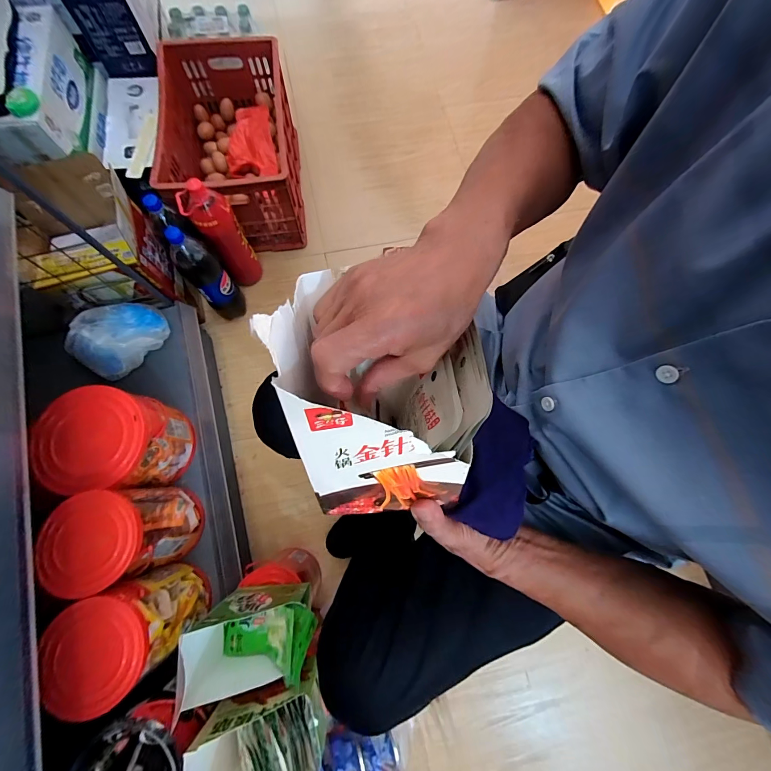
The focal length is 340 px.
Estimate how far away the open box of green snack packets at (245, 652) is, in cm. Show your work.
Edge pixels: (177, 663), (317, 622)
True span ~ 21.4 cm
Span in pixels = sqrt((317 - 177)**2 + (663 - 622)**2) = 146 px
Depth = focal length * true span / span in pixels = 340 * 21.4 / 146 = 49.8 cm
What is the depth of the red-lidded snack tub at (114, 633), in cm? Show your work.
Edge pixels: (45, 711), (195, 567)
True span ~ 30.8 cm
Span in pixels = sqrt((195 - 45)**2 + (711 - 567)**2) = 208 px
Depth = focal length * true span / span in pixels = 340 * 30.8 / 208 = 50.3 cm
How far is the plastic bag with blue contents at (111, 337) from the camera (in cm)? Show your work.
Edge pixels: (65, 338), (168, 338)
True span ~ 21.2 cm
Span in pixels = 168 - 65 = 103 px
Depth = focal length * true span / span in pixels = 340 * 21.2 / 103 = 70.0 cm
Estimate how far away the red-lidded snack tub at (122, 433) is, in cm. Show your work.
Edge pixels: (29, 450), (194, 429)
True span ~ 28.4 cm
Span in pixels = sqrt((194 - 29)**2 + (450 - 429)**2) = 166 px
Depth = focal length * true span / span in pixels = 340 * 28.4 / 166 = 58.2 cm
